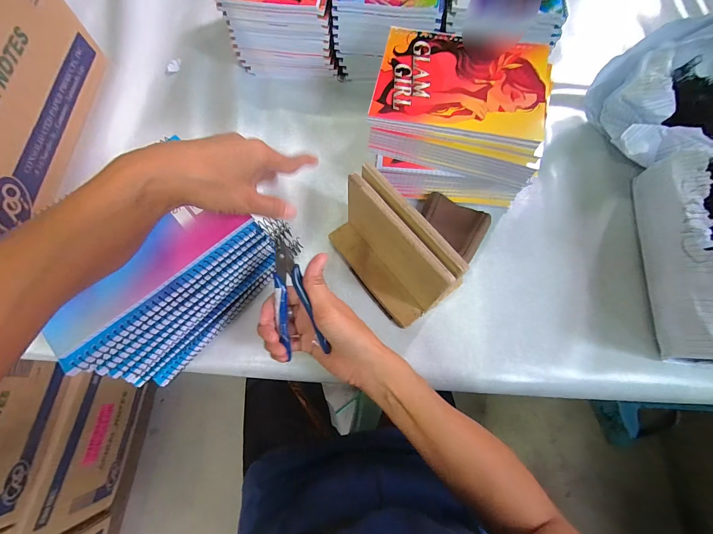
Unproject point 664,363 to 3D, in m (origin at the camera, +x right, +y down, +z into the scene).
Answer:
(0.363, 0.114, 0.368)

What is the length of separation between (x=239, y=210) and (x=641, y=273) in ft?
1.607

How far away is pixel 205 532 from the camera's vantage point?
101.2 cm

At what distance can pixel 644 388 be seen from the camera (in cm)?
36.7

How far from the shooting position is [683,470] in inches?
40.17

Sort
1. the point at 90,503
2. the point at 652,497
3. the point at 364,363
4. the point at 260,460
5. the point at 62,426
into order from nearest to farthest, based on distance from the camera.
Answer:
the point at 364,363 → the point at 260,460 → the point at 62,426 → the point at 90,503 → the point at 652,497

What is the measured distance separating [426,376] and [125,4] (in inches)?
33.55

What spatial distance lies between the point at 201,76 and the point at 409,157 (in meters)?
0.407

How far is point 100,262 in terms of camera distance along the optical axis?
196mm

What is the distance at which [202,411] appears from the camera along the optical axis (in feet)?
3.732

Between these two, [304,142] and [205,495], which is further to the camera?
[205,495]

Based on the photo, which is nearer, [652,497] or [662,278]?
[662,278]

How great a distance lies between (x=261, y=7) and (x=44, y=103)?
0.331 meters

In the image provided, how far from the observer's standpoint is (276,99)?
528 millimetres

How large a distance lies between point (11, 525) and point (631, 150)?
1285 millimetres

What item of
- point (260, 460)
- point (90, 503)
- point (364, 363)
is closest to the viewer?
point (364, 363)

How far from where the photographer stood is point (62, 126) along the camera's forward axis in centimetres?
46.0

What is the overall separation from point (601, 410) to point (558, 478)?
29.8 cm

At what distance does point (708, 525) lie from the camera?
3.354ft

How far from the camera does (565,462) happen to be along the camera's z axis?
3.698 feet

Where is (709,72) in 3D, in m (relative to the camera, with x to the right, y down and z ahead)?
(0.581, -0.321, 0.514)

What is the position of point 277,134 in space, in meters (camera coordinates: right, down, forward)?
(-0.123, -0.206, 0.484)

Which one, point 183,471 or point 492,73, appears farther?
point 183,471
